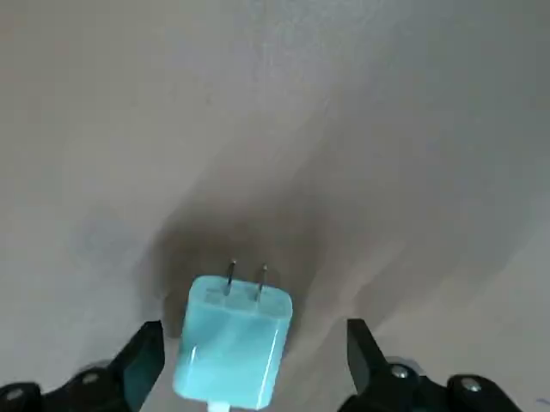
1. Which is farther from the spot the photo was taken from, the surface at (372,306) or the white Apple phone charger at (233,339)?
The surface at (372,306)
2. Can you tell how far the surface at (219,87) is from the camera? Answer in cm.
13.4 centimeters
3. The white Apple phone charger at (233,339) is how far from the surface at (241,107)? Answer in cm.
9.2 centimeters
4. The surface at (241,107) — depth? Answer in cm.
13.6 centimeters
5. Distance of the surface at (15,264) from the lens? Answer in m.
0.148 meters
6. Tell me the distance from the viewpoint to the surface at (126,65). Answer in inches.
5.2 inches
